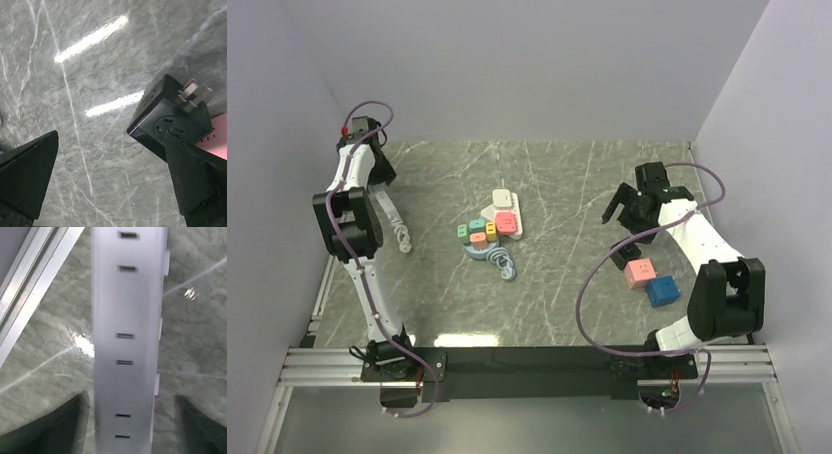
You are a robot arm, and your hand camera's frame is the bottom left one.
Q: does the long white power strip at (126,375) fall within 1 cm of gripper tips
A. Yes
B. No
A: B.
